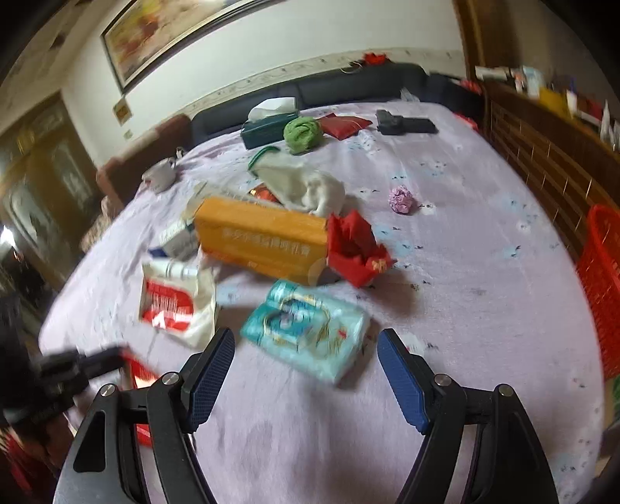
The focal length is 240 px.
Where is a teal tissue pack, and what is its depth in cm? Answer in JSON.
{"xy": [305, 330], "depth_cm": 14.6}
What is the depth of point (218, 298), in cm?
21.3
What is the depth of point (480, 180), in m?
0.230
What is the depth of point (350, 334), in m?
0.140
